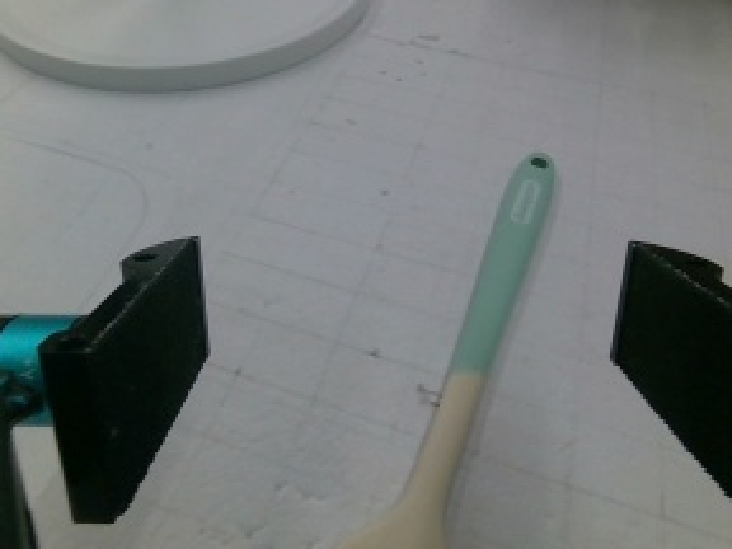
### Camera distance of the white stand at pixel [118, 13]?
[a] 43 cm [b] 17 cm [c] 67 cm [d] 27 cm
d

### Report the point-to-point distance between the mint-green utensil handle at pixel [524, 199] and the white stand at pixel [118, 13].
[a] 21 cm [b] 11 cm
a

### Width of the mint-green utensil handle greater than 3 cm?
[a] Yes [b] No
b

